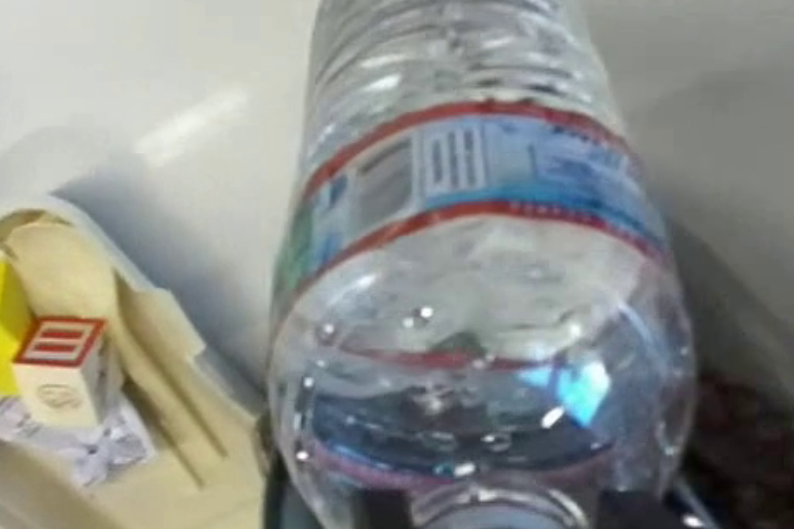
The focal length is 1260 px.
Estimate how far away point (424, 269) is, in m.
0.185
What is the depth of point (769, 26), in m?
0.411
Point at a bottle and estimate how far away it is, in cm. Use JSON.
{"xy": [477, 354], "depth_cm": 18.0}
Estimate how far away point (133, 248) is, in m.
0.476
